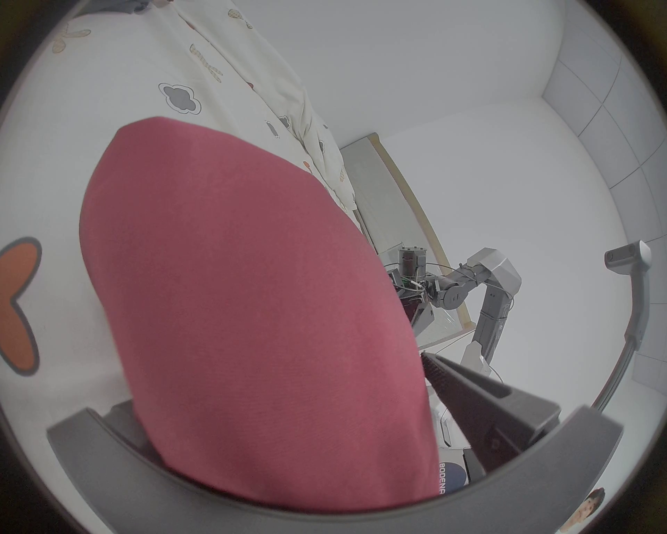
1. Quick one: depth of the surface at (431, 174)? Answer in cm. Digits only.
110.3
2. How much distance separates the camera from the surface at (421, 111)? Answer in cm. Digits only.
100.4
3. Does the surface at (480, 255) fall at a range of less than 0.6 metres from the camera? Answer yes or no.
yes
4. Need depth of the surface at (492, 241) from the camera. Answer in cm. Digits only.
92.6
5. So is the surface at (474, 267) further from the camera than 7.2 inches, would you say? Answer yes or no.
yes
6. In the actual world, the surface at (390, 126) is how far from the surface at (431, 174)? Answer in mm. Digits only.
494
